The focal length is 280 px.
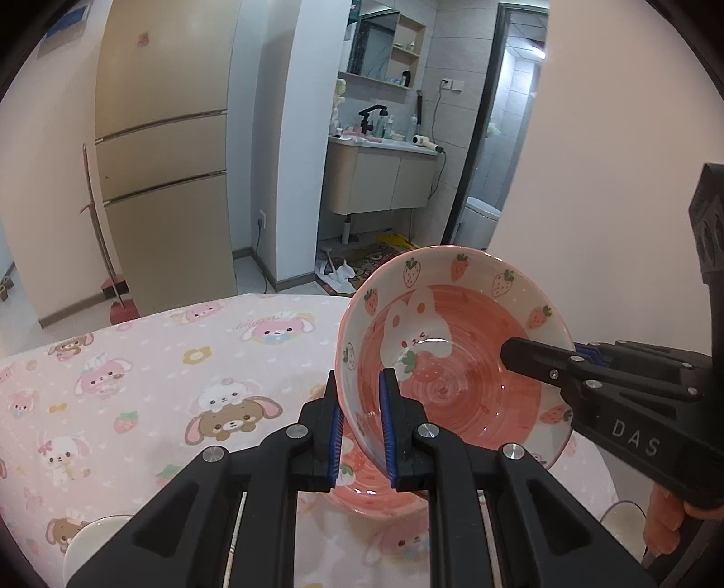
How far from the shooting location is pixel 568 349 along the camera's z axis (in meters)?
0.116

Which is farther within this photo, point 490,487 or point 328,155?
point 328,155

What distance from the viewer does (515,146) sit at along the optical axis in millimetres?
2406

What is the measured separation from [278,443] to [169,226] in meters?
1.137

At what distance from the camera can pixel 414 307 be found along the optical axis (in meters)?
0.155

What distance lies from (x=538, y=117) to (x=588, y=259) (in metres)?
0.237

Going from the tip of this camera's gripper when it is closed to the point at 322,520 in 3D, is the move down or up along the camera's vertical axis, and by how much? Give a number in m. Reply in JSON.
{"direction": "down", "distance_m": 0.135}

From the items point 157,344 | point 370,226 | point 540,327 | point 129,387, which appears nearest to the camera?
point 540,327

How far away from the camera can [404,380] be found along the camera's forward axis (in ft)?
0.509

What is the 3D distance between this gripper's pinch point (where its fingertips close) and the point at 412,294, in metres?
0.053

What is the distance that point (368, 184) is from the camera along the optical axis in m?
1.431

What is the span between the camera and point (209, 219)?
3.190 ft

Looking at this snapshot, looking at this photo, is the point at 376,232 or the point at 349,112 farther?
the point at 376,232

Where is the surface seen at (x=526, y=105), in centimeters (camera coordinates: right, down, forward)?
(180.3, -219.5, 205.0)

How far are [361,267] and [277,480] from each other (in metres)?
1.811

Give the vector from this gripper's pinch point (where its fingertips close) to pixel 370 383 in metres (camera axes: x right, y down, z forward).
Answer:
(0.005, 0.005, 0.005)

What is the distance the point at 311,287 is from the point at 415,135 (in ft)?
4.311

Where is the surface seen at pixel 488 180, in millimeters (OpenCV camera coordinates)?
(1490, -1467, 2790)

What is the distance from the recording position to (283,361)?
0.291 m

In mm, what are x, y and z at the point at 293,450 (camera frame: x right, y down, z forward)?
(-20, 43, 72)

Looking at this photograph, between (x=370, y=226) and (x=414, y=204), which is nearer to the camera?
(x=414, y=204)

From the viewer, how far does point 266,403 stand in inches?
9.72

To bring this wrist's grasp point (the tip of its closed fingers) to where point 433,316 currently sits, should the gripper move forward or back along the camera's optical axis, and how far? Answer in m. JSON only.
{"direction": "forward", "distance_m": 0.030}

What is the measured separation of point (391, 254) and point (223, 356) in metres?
1.880

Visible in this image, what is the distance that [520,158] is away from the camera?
355 mm

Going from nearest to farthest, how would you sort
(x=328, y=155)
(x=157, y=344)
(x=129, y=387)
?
1. (x=129, y=387)
2. (x=157, y=344)
3. (x=328, y=155)

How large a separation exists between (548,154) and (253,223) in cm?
161.2
